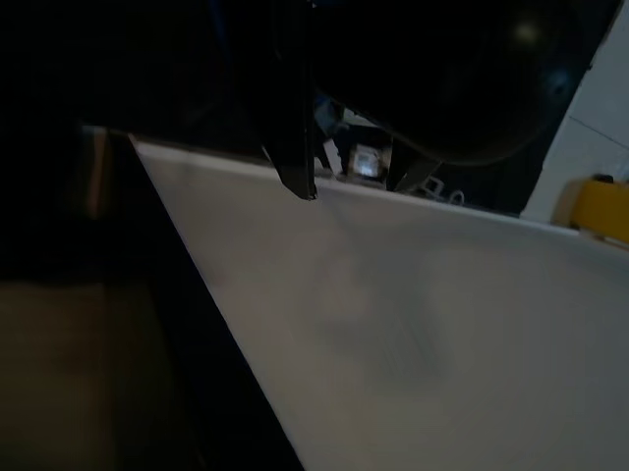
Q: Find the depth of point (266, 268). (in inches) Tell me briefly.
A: Close to 10.8 inches.
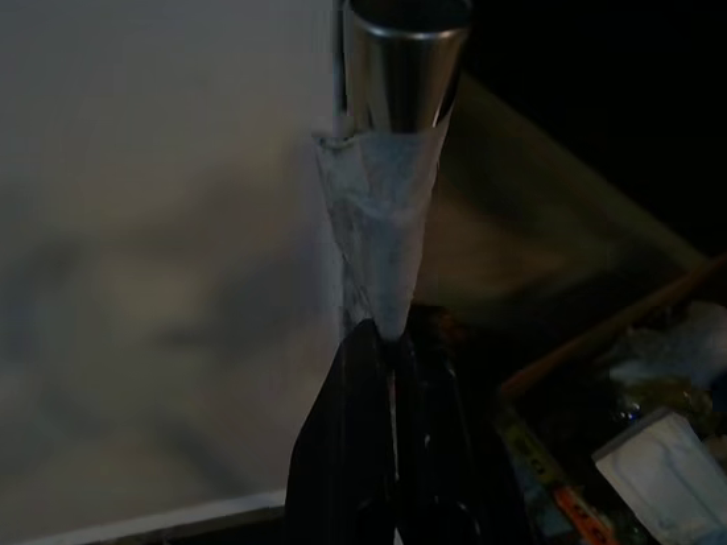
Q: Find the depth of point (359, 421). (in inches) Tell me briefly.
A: Close to 3.0 inches.
